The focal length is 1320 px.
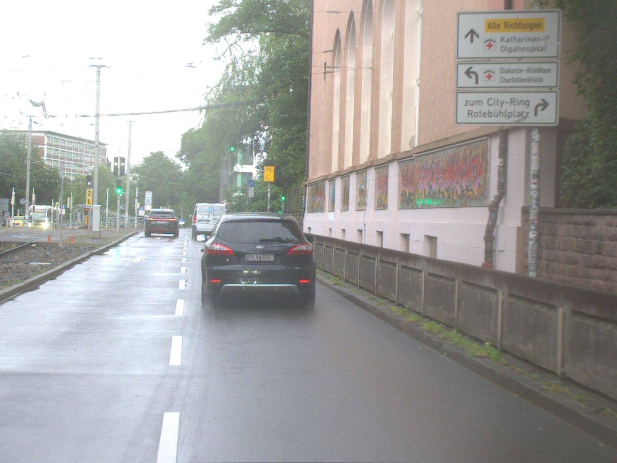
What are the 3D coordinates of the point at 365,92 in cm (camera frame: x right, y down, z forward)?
(197, -478, 4565)

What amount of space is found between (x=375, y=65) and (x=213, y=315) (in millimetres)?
23488

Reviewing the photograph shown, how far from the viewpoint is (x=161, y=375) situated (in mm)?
12099

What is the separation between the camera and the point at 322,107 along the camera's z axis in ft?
191

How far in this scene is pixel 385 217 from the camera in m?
37.4

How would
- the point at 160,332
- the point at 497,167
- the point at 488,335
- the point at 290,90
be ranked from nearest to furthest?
the point at 488,335 → the point at 160,332 → the point at 497,167 → the point at 290,90

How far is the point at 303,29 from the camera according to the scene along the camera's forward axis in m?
66.1

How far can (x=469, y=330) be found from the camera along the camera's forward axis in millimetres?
15011

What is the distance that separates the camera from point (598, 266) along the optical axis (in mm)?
17129

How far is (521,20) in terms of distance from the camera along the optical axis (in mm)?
18795

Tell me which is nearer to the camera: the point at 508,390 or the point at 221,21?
the point at 508,390

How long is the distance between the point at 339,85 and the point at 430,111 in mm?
21377

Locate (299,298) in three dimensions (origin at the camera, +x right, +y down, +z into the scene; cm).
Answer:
(-14, 102, 2047)

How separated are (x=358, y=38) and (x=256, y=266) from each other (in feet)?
88.9

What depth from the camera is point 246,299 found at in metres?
19.9

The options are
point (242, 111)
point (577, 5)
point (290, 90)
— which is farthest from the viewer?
point (242, 111)

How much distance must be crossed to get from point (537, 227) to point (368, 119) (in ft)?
71.2

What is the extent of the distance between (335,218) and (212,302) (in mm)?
30480

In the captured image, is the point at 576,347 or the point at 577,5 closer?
the point at 576,347

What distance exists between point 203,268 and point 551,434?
11.2 meters

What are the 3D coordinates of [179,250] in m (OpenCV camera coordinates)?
(-6.95, 1.04, 71.38)

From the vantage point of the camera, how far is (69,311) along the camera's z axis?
19043 millimetres

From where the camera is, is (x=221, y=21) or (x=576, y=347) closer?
(x=576, y=347)
